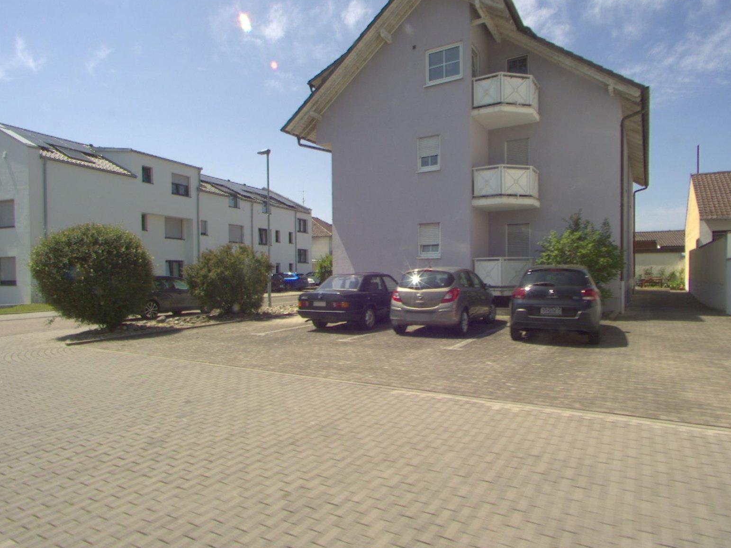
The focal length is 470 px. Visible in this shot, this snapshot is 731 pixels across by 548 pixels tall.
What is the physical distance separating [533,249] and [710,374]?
10090 mm

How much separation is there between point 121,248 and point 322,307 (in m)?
5.09

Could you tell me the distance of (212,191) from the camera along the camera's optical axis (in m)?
35.0

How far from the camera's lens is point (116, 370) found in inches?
287

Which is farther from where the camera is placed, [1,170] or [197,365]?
[1,170]

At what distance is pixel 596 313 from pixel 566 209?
7.87 meters

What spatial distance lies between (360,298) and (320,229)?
50.4 metres

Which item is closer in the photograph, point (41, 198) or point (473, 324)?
point (473, 324)

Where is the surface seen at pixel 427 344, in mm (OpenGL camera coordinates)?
(1229, -1339, -9135)

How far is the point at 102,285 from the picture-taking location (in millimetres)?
11123

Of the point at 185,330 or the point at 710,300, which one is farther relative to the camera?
the point at 710,300

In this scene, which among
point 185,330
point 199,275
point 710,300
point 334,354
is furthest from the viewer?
point 710,300

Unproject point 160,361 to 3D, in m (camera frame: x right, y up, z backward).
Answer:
(-3.44, -1.41, -7.94)

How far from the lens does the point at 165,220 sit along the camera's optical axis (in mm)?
32280

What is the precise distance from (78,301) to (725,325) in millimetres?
15769

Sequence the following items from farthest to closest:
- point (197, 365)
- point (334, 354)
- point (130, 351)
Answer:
point (130, 351) > point (334, 354) > point (197, 365)

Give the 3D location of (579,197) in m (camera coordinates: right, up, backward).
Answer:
(7.06, 2.45, -15.19)

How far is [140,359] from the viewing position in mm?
8108

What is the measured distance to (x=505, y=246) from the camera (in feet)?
54.1

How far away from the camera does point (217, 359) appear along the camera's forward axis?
804 centimetres

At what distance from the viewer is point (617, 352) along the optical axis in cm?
801

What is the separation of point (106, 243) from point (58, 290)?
4.72 ft

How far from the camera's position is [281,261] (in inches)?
1687
